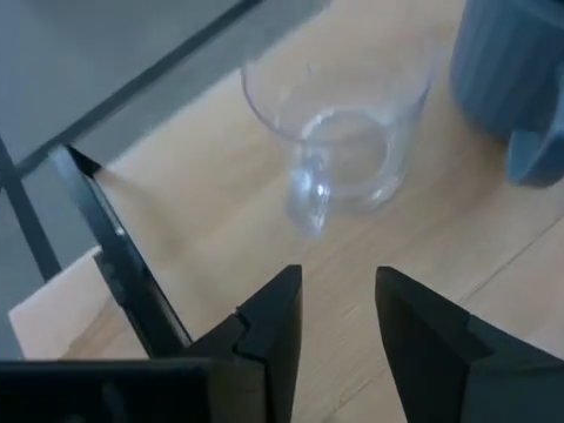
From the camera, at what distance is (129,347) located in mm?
347

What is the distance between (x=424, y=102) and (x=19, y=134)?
1898 mm

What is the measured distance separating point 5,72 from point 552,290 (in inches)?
87.59

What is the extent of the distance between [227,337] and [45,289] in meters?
0.390

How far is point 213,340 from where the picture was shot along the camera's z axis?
0.065m

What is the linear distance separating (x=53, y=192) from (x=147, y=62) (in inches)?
25.50

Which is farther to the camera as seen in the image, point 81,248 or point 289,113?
point 81,248

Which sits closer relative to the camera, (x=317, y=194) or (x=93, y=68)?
(x=317, y=194)

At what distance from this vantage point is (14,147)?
1.653 metres

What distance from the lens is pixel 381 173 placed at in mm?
204

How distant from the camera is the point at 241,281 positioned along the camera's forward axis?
0.204m

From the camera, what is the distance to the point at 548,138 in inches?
4.97

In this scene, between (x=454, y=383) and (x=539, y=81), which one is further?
(x=539, y=81)

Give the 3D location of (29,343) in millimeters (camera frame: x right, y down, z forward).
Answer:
(-235, 124, 367)

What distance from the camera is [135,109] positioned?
1570 millimetres

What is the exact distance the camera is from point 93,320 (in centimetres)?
36.3

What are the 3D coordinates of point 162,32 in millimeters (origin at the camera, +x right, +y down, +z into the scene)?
(-510, -771, 1670)

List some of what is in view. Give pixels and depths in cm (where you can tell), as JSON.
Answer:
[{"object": "small clear glass cup", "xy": [330, 141]}, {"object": "blue-grey handled mug", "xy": [549, 71], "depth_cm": 13.5}]
